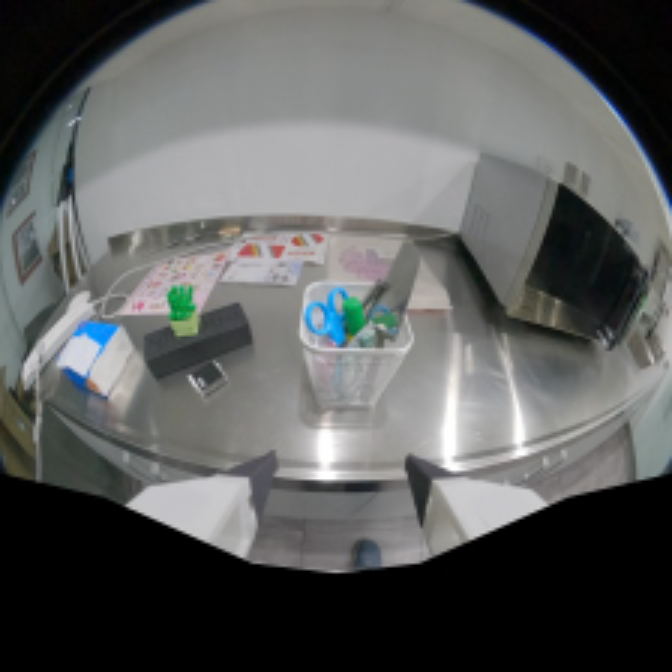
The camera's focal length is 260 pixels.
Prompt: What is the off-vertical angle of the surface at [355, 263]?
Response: 90 deg

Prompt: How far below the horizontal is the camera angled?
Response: 45 deg

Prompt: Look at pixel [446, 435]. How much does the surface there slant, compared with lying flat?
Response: 0 deg

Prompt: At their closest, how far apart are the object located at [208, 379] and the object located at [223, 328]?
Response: 17 mm

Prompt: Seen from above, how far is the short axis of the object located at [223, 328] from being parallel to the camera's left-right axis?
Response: 55 deg

